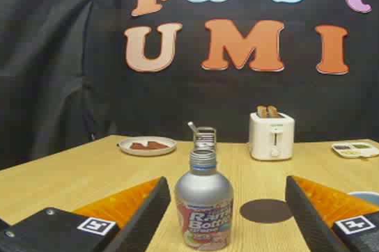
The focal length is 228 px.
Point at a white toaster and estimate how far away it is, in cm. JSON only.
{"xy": [272, 135], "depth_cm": 61.6}
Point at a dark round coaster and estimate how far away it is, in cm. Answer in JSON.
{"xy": [265, 211], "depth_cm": 35.2}
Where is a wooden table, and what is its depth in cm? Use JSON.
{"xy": [76, 177], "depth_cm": 46.1}
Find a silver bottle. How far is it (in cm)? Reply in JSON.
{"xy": [202, 204], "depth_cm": 21.8}
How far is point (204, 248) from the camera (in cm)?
23.2
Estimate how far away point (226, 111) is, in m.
0.886
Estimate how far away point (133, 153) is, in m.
0.672
